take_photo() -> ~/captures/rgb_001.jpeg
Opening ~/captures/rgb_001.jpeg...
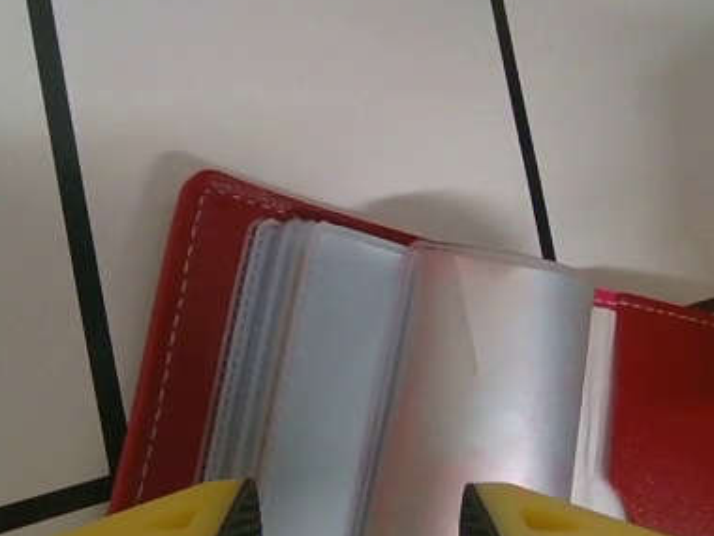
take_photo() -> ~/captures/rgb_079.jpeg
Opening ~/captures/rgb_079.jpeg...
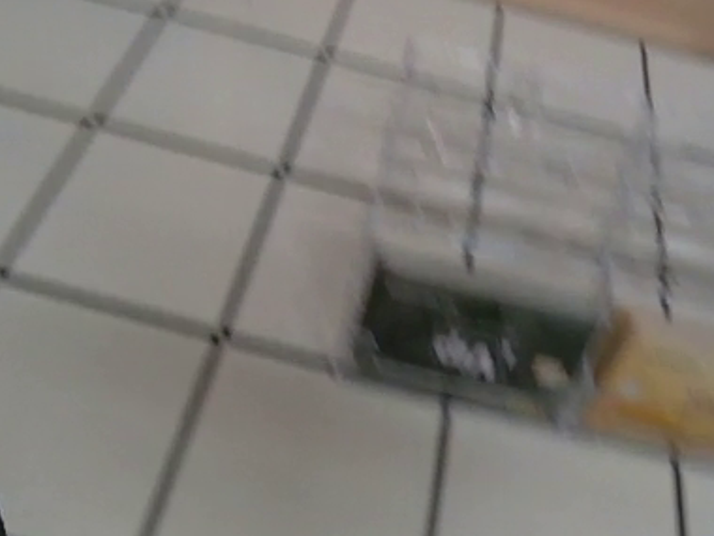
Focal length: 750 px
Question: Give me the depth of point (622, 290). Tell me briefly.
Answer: Looking through the camera, point (622, 290) is about 14.4 inches away.

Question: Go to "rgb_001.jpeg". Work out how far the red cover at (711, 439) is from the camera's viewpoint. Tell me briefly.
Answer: The red cover at (711, 439) has a depth from the camera of 6.6 inches.

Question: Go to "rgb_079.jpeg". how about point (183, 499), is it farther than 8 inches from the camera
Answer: Yes.

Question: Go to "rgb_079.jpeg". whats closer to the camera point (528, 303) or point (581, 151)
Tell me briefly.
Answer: The nearer to the camera, of point (528, 303) and point (581, 151), is point (528, 303).

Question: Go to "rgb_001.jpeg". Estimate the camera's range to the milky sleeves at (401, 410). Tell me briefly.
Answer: The milky sleeves at (401, 410) sits 4.9 inches from the camera.

